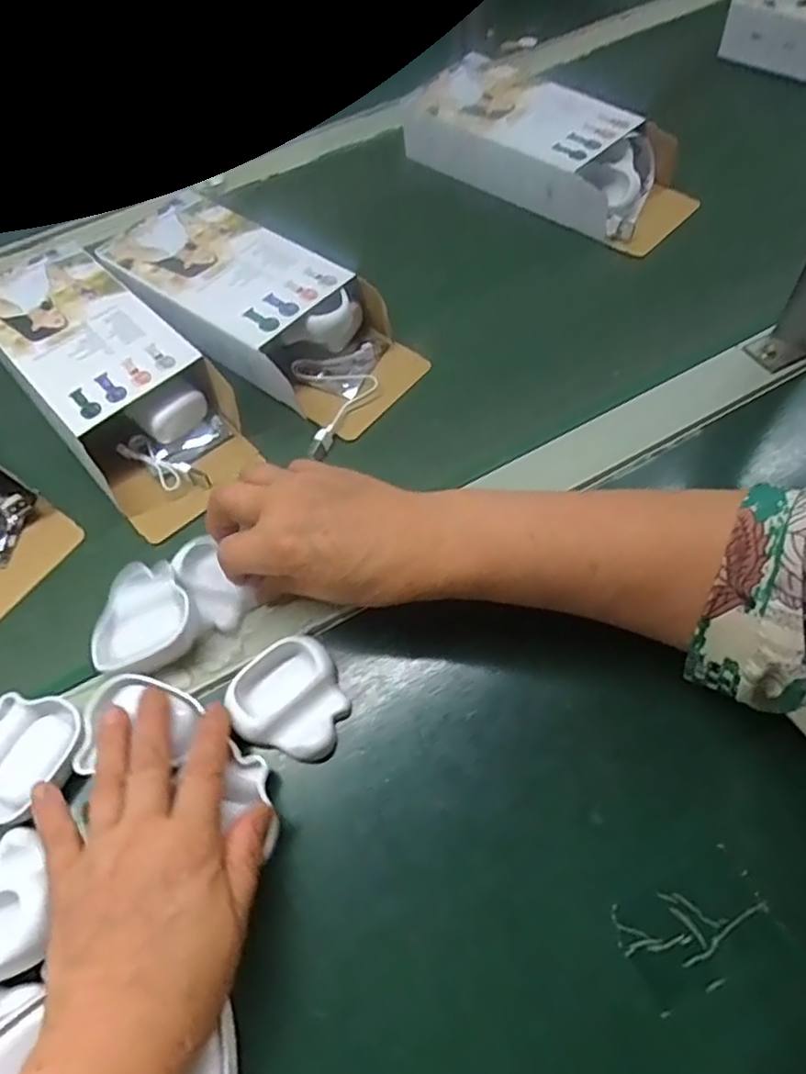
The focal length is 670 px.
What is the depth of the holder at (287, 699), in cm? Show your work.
Edge pixels: (224, 703), (351, 703)
Real size ≈ 6.8 cm
Size in the image = 351 − 224 = 127 px
Depth = focal length × real size ÷ size in the image = 670 × 6.8 ÷ 127 = 35.9 cm
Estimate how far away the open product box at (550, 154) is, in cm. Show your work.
Edge pixels: (423, 93), (695, 212)
Real size ≈ 24.0 cm
Size in the image = √((695 − 423)² + (212 − 93)²) = 297 px
Depth = focal length × real size ÷ size in the image = 670 × 24.0 ÷ 297 = 54.1 cm
